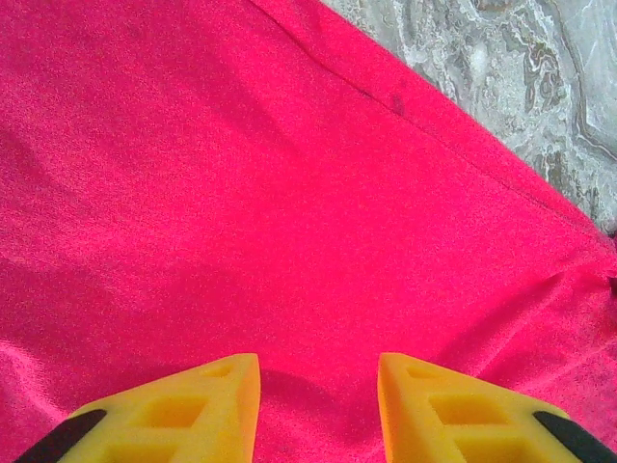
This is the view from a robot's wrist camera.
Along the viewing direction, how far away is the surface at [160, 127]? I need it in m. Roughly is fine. 0.15
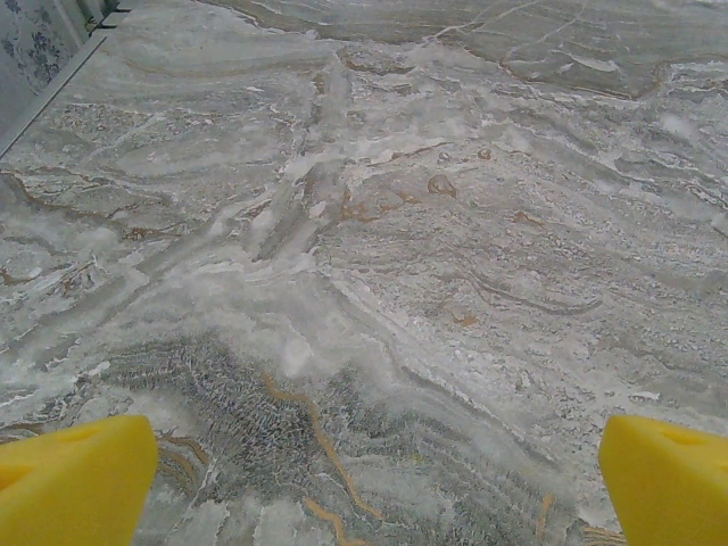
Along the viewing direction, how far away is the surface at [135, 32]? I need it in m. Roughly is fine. 0.32
